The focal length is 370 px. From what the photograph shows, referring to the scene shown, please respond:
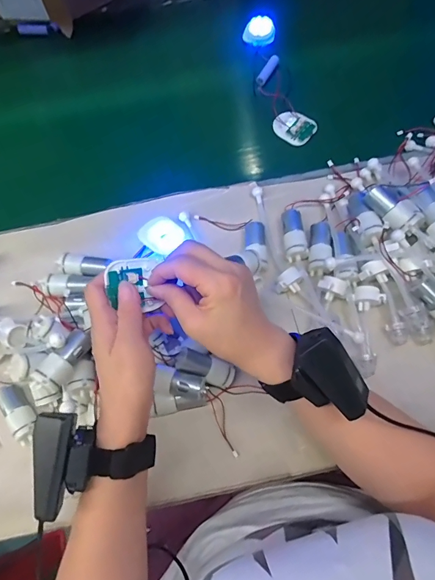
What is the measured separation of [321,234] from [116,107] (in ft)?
1.777

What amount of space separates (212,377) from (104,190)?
605 mm

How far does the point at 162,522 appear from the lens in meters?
0.466

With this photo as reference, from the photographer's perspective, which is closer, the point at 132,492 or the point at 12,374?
the point at 132,492

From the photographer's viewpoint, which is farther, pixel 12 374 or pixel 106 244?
pixel 106 244

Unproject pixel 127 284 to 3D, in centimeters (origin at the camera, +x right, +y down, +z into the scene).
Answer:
(-7.5, -0.4, 30.7)

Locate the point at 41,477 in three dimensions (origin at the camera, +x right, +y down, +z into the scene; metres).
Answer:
(-0.126, 0.135, 0.265)

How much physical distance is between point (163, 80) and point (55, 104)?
0.215 m

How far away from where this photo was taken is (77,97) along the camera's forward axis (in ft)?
2.331

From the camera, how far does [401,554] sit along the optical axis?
21.5 centimetres

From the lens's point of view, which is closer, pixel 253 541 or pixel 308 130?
pixel 253 541

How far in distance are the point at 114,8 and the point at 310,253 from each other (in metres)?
0.557

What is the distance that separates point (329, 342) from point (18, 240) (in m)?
0.404

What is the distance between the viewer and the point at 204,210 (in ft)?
1.542

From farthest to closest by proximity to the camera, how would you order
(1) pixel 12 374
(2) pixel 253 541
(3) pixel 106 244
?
(3) pixel 106 244
(1) pixel 12 374
(2) pixel 253 541

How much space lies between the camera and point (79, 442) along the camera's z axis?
0.272 meters

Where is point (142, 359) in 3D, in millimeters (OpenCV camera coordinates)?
(-59, 55, 291)

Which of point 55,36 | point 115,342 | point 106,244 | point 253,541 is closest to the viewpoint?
point 115,342

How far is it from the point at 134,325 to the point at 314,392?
0.149 meters

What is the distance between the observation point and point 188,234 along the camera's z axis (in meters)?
0.459

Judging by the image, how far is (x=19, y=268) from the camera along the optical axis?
47.5 cm

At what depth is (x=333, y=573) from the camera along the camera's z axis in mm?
211

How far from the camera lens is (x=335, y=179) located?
477 mm
